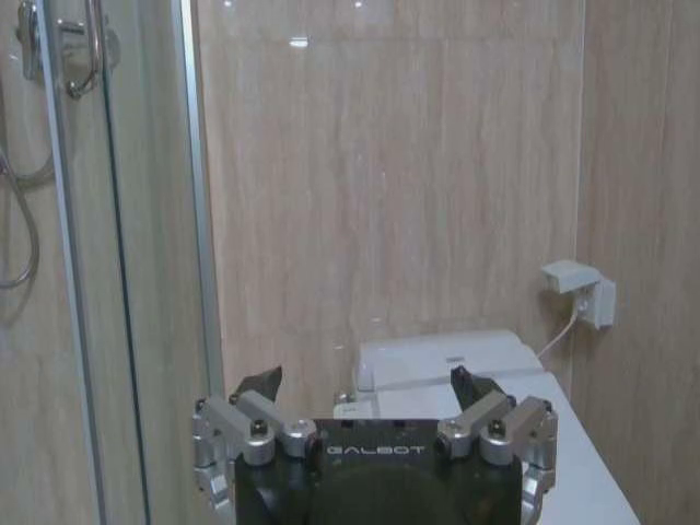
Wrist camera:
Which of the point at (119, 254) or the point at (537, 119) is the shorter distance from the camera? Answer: The point at (119, 254)
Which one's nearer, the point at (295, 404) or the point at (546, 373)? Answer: The point at (546, 373)
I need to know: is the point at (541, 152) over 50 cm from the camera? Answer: Yes
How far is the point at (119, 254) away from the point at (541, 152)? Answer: About 107.7 cm
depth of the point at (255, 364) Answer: About 101.1 cm
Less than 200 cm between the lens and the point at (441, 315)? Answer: Yes
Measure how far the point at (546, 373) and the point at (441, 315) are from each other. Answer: About 36.5 cm
